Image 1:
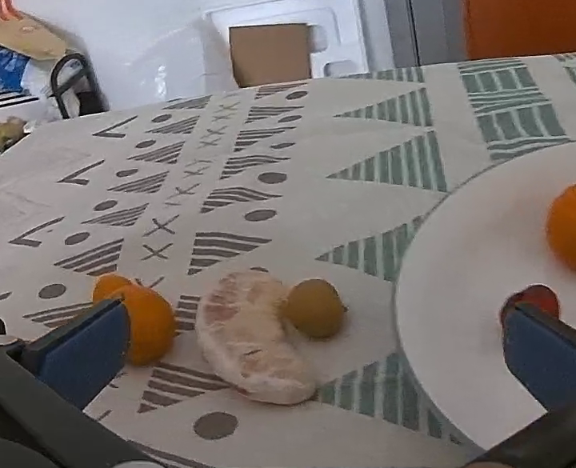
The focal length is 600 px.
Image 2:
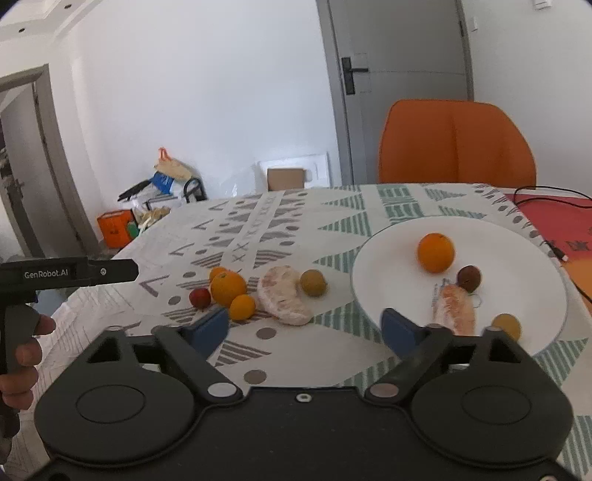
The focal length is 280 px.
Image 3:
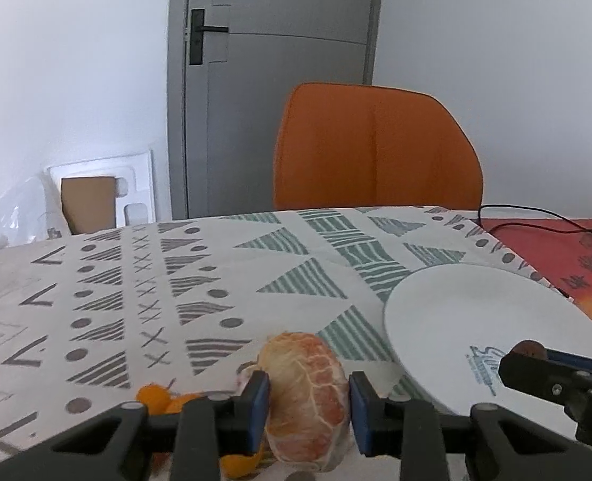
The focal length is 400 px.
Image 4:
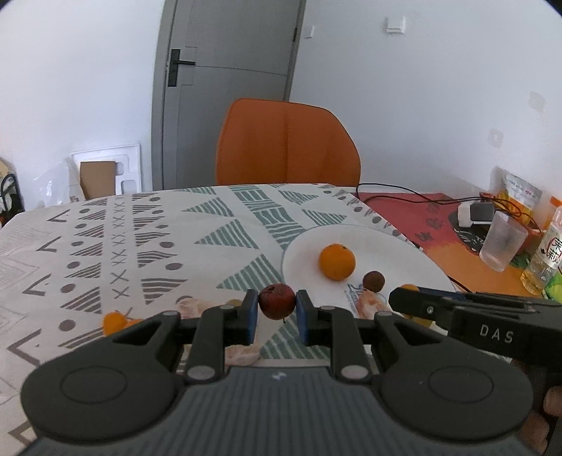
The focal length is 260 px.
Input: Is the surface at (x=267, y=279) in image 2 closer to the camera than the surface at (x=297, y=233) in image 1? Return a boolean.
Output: True
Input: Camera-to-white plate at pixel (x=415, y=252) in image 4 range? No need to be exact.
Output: 0.32 m.
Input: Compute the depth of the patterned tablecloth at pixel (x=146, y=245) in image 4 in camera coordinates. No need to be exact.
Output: 0.30 m.
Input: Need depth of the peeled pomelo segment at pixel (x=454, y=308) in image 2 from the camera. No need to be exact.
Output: 0.20 m.
